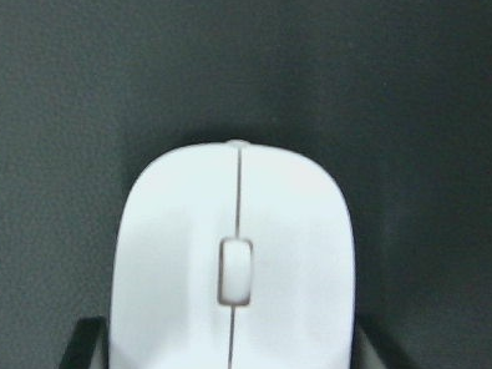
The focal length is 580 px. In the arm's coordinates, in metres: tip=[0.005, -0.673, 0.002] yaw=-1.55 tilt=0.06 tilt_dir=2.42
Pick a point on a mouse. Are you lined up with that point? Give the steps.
Mouse: pixel (232, 271)
Where the gripper would land: (225, 343)
Gap right in the image ≈ 0.002 m
Gap up in the image ≈ 0.030 m
Image right, in the arm's axes = (cos(yaw), sin(yaw)) = (cos(-1.55), sin(-1.55)) = (0.021, -1.000)
Image up, in the arm's axes = (-sin(yaw), cos(yaw)) = (1.000, 0.021)
Move = gap right * image right + gap up * image up = 0.002 * (0.021, -1.000) + 0.030 * (1.000, 0.021) = (0.030, -0.001) m
Target = tip + move = (0.005, -0.673) + (0.030, -0.001) = (0.035, -0.674) m
Distance to move = sqrt(0.030^2 + (-0.001)^2) = 0.030 m
Lined up (within 0.02 m)? 0.030 >= 0.02, so no
